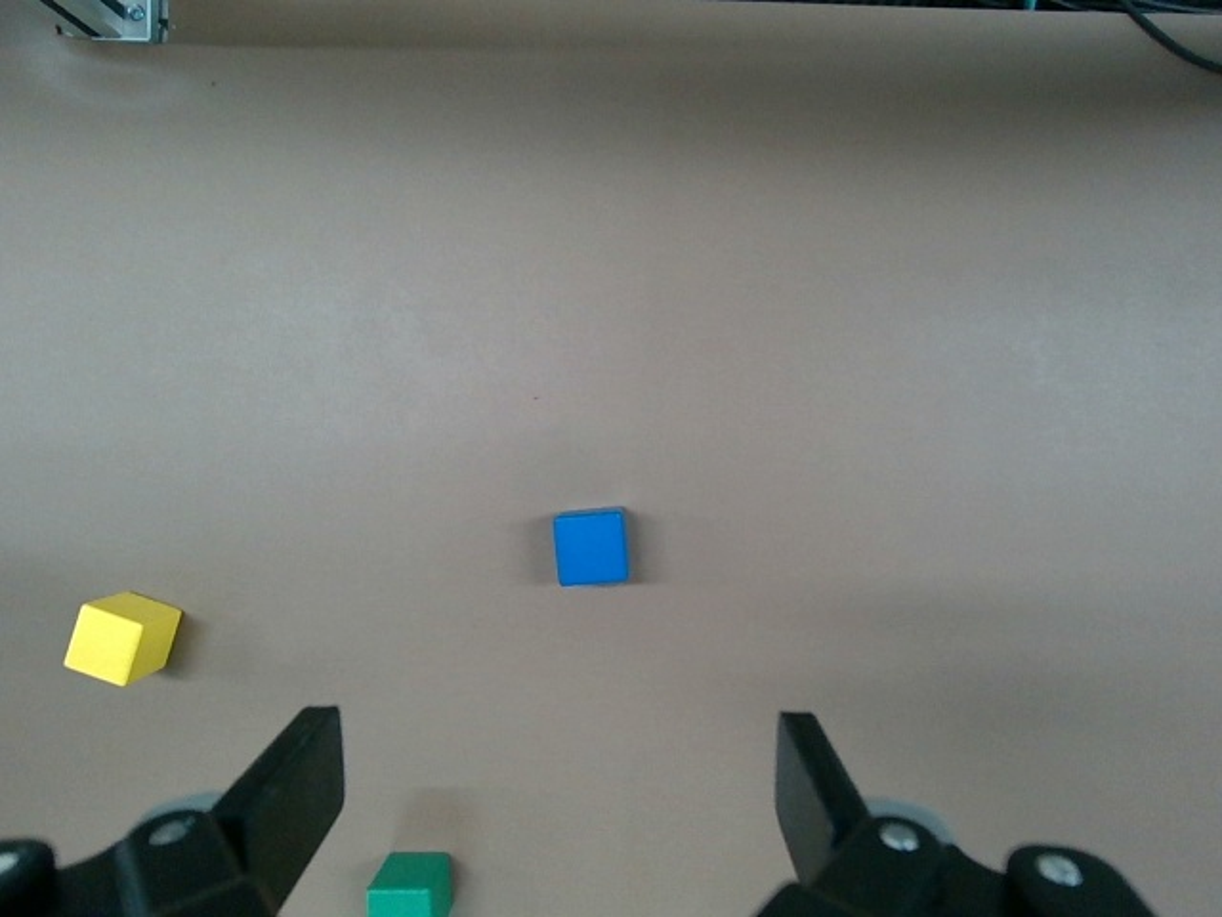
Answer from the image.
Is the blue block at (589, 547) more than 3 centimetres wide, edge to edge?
yes
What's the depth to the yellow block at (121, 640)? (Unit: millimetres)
541 millimetres
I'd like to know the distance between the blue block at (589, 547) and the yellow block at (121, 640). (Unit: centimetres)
35.4 centimetres
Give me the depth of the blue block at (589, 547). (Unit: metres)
0.525 metres
